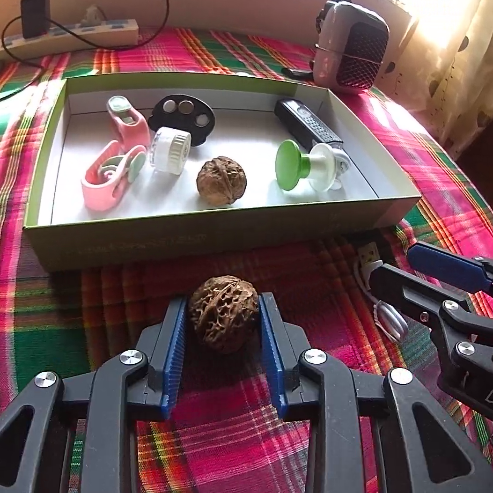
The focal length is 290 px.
Operator: To grasp the walnut seen at (222, 308), what opening width is needed, in inches?
Robot: Maybe 1.1 inches.
Operator: Could you estimate how far the walnut seen at (222, 308) is from the camera, in inches?
Robot: Estimated at 4.2 inches.
Operator: I want the one farther from the camera, the green suction knob or the box seen at (162, 219).
Robot: The green suction knob is more distant.
